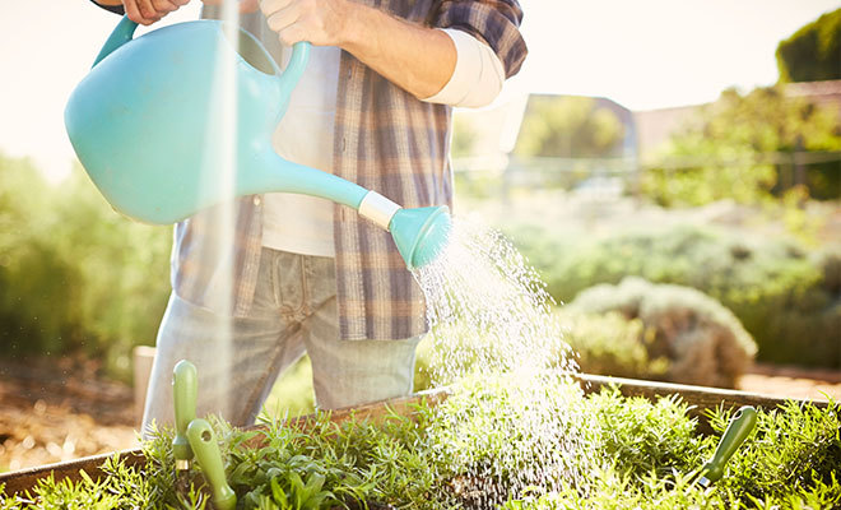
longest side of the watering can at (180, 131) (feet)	1.7
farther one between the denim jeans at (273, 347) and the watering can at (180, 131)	denim jeans
